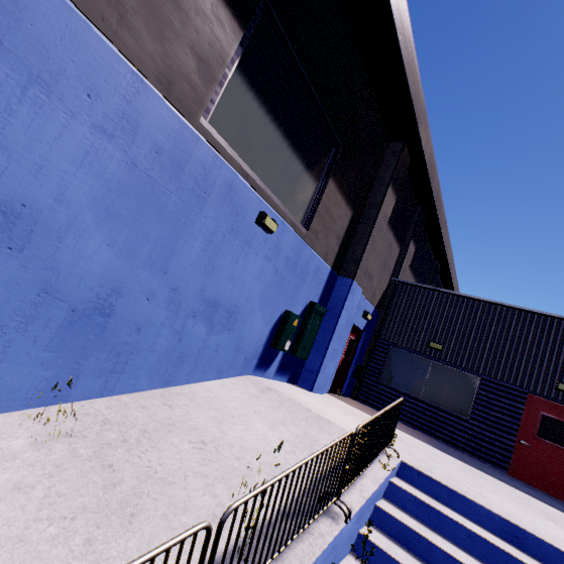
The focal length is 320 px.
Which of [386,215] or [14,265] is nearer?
[14,265]

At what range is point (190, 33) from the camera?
4.50 metres

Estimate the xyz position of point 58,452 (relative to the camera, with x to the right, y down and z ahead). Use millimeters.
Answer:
(-2429, 1839, 3442)

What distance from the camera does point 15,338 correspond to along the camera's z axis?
3697 millimetres

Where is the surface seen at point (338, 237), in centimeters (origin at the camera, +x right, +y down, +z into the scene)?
(165, -133, 959)

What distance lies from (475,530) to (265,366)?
478 centimetres

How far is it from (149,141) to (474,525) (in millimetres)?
7090

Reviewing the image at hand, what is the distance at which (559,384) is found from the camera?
33.0 feet

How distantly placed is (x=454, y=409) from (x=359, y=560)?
28.5ft

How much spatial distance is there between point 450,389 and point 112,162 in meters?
12.1

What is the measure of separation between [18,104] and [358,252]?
28.5 feet

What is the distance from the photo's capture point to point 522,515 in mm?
5491

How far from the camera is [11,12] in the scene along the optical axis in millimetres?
2988

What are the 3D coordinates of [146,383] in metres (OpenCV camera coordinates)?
(-2.27, 1.70, 5.36)

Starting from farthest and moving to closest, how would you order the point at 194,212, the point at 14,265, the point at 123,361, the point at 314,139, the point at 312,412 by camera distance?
the point at 314,139, the point at 312,412, the point at 194,212, the point at 123,361, the point at 14,265

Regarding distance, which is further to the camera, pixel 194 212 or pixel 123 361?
pixel 194 212

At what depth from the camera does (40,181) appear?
3.52m

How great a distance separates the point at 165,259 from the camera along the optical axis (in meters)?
5.08

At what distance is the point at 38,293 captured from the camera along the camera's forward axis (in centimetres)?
377

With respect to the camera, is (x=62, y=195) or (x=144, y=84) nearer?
(x=62, y=195)

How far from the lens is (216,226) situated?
18.9ft

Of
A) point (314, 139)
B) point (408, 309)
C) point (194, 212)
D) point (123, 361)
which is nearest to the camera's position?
point (123, 361)

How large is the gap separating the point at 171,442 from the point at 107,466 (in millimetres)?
870
